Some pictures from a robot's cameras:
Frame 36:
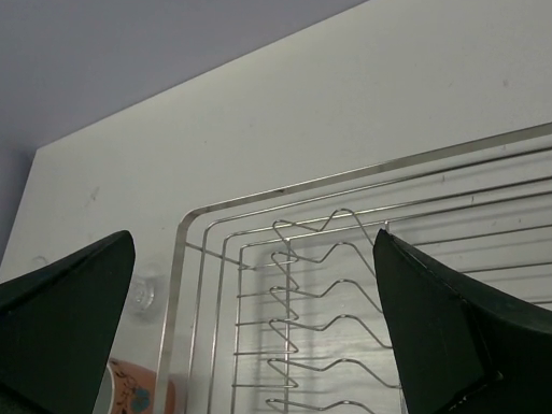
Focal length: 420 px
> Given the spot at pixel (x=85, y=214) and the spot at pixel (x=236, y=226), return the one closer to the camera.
spot at pixel (x=236, y=226)
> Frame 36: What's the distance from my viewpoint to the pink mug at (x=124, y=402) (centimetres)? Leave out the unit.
41.3
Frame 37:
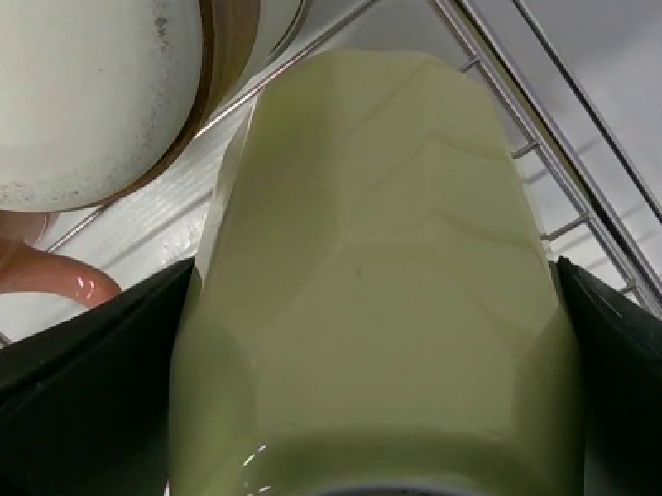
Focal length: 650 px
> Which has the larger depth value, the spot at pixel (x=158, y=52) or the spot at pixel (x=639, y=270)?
spot at pixel (x=639, y=270)
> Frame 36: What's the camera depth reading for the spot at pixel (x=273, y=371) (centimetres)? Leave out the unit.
44.3
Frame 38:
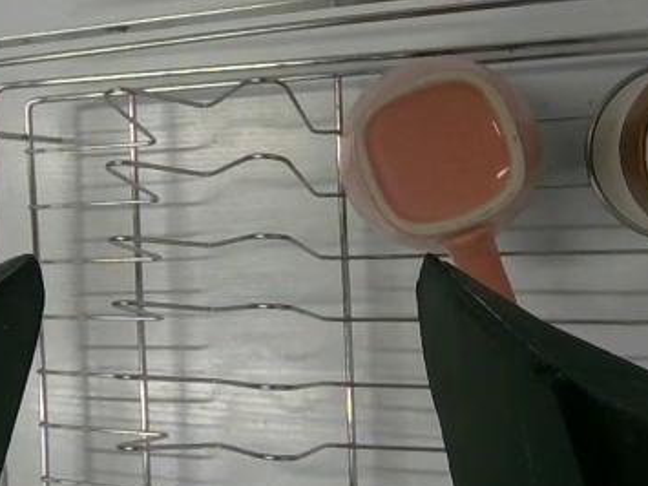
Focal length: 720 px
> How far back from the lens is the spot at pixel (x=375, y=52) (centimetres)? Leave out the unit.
35.9
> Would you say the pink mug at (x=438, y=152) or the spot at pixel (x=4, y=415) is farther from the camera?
pink mug at (x=438, y=152)
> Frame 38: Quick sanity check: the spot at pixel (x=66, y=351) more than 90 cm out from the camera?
no
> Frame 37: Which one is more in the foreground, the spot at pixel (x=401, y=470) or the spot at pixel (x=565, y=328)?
spot at pixel (x=401, y=470)
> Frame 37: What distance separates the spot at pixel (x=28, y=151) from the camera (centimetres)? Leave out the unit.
10.7
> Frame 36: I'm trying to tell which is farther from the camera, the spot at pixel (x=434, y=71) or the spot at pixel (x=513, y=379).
spot at pixel (x=434, y=71)
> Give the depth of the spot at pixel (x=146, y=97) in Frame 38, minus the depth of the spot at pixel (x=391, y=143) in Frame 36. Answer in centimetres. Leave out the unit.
-8.9
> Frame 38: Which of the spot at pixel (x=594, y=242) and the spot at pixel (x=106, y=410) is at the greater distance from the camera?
spot at pixel (x=106, y=410)
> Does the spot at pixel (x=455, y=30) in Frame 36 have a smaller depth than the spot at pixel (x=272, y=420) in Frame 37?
no
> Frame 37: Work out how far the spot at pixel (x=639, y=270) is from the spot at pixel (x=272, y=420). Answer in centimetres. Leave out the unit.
17.7
